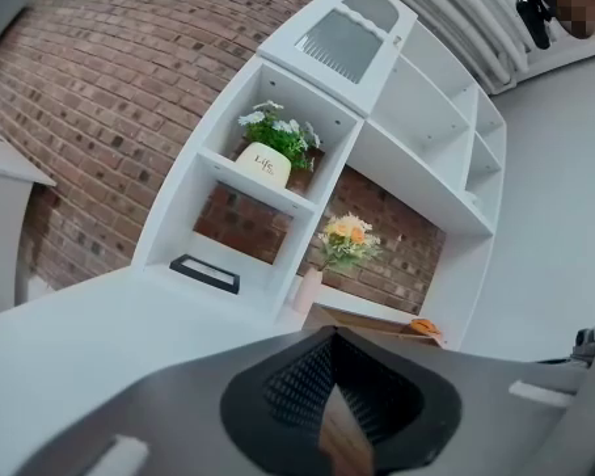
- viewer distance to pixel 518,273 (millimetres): 597
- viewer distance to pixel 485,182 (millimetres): 634
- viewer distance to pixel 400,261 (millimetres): 832
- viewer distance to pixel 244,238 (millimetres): 673
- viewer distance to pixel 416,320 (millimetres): 681
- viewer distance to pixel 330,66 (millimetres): 371
